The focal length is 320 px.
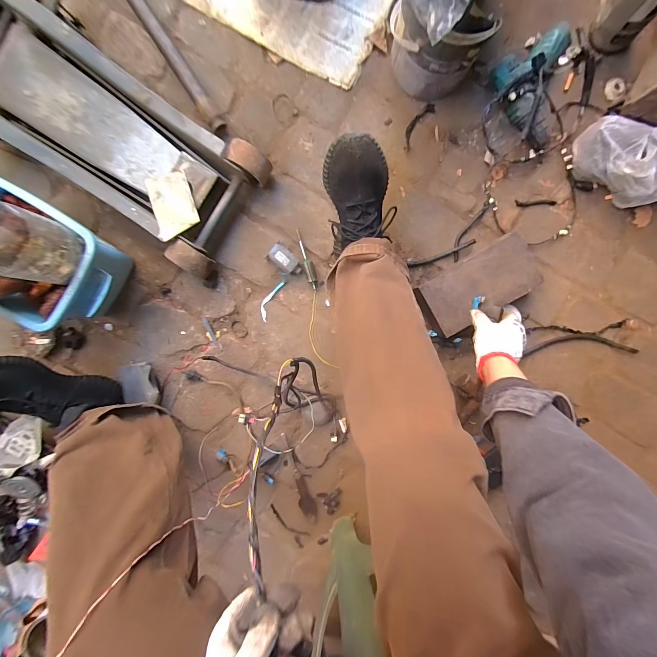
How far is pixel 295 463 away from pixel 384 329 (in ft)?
1.427

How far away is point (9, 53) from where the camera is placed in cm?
53.1

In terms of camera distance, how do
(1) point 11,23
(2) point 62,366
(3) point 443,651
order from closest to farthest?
(3) point 443,651 < (1) point 11,23 < (2) point 62,366

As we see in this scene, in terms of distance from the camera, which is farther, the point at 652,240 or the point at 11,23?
the point at 652,240

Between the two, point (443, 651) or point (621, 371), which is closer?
point (443, 651)

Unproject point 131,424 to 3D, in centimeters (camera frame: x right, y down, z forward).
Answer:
(-36.6, 17.7, 58.0)

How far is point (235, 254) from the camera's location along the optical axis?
2.257ft

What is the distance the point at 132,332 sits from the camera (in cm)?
69.2

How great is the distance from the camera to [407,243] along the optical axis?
0.697 m

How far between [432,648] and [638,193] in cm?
78.3

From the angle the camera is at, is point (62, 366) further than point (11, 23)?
Yes

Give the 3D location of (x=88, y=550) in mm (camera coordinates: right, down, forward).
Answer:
(-300, 277, 386)

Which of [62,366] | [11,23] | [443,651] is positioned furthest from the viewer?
[62,366]

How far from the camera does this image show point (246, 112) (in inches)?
26.33

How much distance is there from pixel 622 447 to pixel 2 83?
1.426 meters

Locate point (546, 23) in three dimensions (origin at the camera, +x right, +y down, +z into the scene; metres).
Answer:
(0.420, -0.592, 0.653)

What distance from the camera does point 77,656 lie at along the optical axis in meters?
0.311

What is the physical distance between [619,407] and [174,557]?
0.927 metres

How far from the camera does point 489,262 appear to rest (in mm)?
646

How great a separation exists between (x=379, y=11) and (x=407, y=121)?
0.689 feet

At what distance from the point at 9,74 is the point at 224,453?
0.793 meters

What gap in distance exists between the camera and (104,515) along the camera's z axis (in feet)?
1.415

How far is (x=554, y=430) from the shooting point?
0.353 metres
